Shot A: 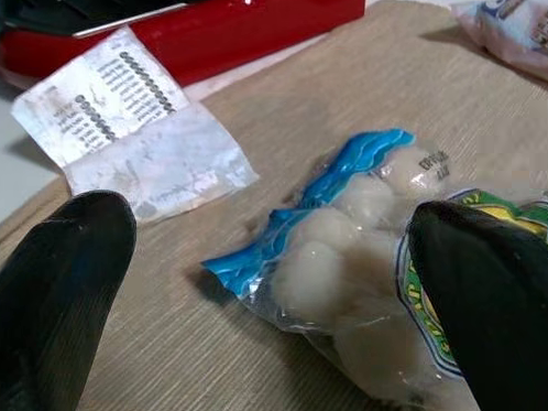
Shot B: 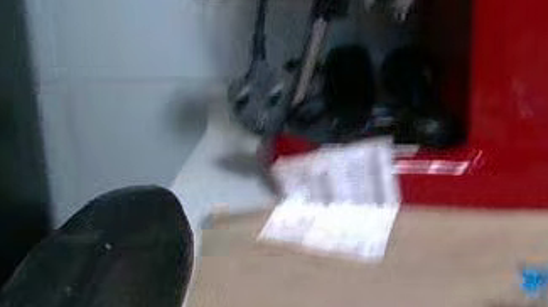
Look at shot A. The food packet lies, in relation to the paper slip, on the right side of it in the image.
